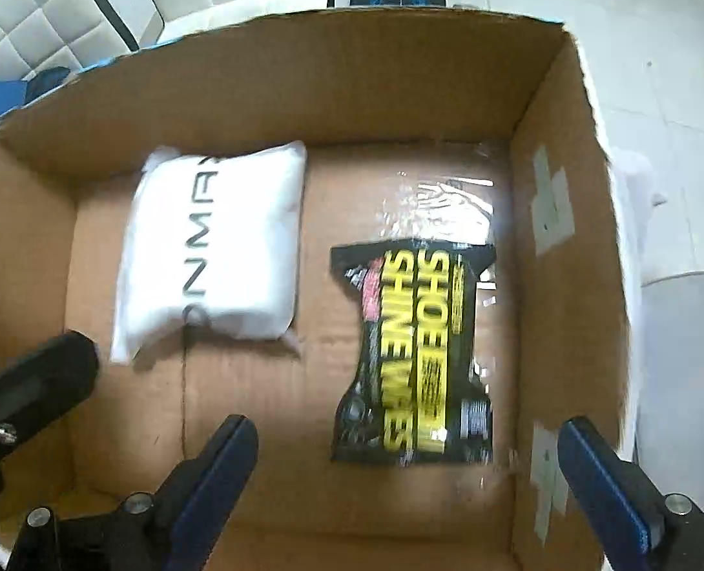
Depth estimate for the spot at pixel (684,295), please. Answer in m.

0.462 metres

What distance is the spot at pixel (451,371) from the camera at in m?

0.186 metres

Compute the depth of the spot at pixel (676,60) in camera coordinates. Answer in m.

0.954 metres

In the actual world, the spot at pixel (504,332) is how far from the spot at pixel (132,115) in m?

0.239 metres

